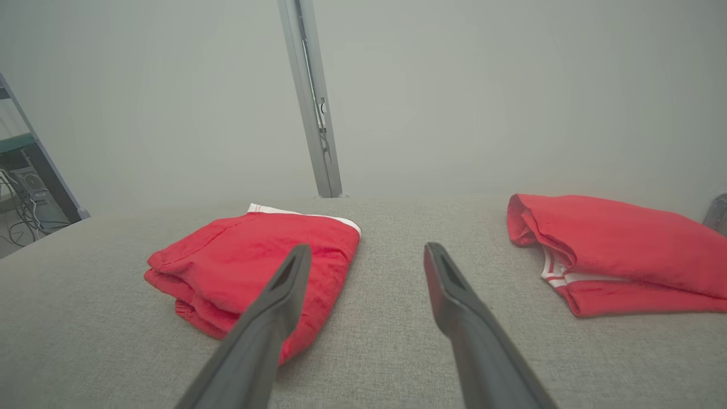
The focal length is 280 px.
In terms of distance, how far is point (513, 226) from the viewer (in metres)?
0.323

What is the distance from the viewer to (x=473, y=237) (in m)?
0.319

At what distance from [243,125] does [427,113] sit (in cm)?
49.3

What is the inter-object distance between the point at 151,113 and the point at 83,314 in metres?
0.731

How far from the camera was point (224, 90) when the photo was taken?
72.9cm

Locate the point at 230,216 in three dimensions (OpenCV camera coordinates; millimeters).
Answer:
(-224, -18, 473)

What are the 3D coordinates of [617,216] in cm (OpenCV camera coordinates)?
(26.2, -1.0, 27.8)

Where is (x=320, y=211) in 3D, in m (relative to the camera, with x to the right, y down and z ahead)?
(-0.065, -0.024, 0.433)

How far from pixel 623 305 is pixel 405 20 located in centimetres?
64.5

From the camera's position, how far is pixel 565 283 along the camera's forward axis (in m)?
0.233

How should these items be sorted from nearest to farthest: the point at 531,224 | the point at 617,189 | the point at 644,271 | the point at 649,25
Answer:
the point at 644,271, the point at 531,224, the point at 649,25, the point at 617,189

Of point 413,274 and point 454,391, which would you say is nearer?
point 454,391

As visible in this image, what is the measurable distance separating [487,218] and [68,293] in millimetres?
530

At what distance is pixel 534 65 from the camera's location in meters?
0.583

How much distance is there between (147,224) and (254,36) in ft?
1.619

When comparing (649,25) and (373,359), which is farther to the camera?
(649,25)

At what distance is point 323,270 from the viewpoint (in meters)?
0.244

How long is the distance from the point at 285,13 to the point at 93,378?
29.06 inches

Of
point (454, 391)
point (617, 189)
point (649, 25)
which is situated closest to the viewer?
point (454, 391)

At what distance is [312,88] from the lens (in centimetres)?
70.5

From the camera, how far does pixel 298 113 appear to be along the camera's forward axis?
28.53 inches

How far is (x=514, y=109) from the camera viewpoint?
0.630 m

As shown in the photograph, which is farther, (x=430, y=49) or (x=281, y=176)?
(x=281, y=176)
